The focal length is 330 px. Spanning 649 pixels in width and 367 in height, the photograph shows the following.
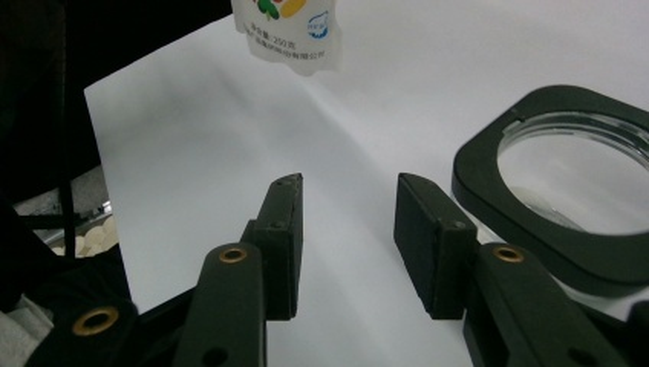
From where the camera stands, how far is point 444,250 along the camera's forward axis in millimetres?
74

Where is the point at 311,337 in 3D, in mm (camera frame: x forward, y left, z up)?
(183, 7, -85)

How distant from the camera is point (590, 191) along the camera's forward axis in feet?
0.644

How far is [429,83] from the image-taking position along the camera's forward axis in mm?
282

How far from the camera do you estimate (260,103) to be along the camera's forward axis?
31.6 centimetres

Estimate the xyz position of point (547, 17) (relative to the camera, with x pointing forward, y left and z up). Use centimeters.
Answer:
(30.1, -20.3, 15.1)

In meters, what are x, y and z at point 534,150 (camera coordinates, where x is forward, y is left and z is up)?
(0.221, -0.141, 0.022)

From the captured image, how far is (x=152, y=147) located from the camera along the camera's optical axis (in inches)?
12.28

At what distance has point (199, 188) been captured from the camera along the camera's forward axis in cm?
26.8

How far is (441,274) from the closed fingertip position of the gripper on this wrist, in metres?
0.044

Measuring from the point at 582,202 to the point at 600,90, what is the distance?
10.2 cm

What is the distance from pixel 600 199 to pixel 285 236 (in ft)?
0.682

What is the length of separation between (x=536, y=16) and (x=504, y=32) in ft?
0.120

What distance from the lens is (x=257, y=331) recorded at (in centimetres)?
5.0

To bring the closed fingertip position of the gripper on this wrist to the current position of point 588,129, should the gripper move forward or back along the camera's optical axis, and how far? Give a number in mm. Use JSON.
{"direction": "forward", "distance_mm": 22}

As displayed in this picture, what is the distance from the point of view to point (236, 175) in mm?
268

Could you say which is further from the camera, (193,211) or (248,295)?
(193,211)

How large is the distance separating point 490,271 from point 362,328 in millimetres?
132

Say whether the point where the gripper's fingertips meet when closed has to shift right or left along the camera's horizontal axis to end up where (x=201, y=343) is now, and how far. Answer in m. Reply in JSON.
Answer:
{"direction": "left", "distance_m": 0.027}

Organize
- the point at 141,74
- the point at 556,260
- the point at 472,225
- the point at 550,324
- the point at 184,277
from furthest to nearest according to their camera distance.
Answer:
the point at 141,74 → the point at 184,277 → the point at 556,260 → the point at 472,225 → the point at 550,324

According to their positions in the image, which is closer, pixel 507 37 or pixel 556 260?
pixel 556 260

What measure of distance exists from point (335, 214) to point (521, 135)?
0.398 ft

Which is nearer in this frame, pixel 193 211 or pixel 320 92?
pixel 193 211

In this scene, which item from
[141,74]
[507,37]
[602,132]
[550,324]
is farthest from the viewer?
[141,74]

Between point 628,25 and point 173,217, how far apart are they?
0.397 m

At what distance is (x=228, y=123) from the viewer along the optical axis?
1.013 feet

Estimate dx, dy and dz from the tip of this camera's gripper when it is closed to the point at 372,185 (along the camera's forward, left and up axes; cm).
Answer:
(12.1, -2.5, 0.5)
